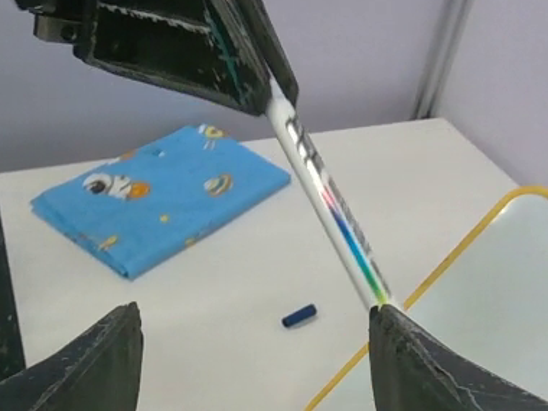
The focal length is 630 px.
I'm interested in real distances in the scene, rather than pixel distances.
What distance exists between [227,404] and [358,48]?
60.8 cm

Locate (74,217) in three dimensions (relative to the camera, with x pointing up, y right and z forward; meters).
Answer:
(-0.014, -0.236, 0.730)

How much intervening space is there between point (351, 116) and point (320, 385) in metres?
0.564

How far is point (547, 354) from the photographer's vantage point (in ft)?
1.346

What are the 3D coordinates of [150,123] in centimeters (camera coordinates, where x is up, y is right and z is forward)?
(11.6, -17.6, 89.2)

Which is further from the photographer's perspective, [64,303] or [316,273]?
[316,273]

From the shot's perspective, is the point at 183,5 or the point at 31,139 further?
the point at 31,139

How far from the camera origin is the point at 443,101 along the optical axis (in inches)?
41.66

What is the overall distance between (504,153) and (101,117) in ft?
1.943

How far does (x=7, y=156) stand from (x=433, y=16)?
26.01 inches

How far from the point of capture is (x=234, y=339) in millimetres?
622

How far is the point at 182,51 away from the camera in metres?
0.234

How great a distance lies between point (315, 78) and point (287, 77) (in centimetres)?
75.5

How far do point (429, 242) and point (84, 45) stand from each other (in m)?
0.611

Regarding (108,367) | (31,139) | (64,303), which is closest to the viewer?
(108,367)

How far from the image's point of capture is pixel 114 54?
24.7 cm

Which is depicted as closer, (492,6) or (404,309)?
(404,309)

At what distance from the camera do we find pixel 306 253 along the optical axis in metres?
0.738

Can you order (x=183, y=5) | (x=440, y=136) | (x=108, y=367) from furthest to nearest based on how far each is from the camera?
(x=440, y=136) > (x=183, y=5) > (x=108, y=367)

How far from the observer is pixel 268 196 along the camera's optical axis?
2.669ft

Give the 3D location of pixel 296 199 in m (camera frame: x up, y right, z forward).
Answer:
(0.006, 0.029, 0.818)

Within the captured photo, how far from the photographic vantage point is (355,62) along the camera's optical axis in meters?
0.980

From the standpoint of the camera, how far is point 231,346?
614 mm
